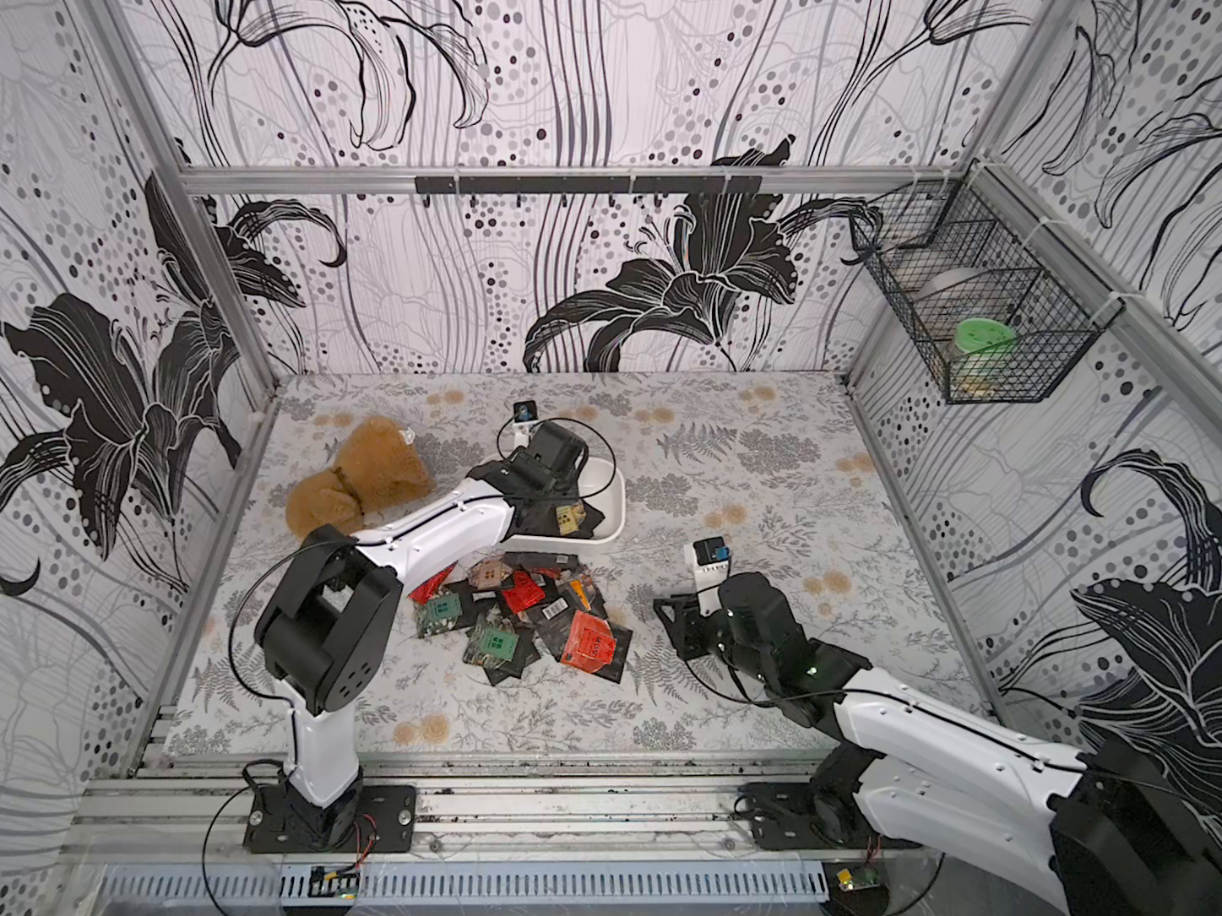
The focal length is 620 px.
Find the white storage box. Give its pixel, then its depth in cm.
(601, 481), 107.7 cm
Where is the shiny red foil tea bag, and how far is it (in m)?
(430, 587), 0.931 m
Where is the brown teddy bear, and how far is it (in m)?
(379, 465), 0.969 m
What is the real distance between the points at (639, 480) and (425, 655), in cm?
46.0
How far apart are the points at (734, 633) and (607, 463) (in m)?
0.391
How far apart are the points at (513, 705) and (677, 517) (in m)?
0.404
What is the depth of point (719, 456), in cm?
111.4
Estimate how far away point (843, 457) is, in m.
1.119
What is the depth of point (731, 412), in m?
1.184
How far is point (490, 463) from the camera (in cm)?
69.1
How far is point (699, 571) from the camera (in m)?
0.769
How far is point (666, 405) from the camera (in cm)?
119.9
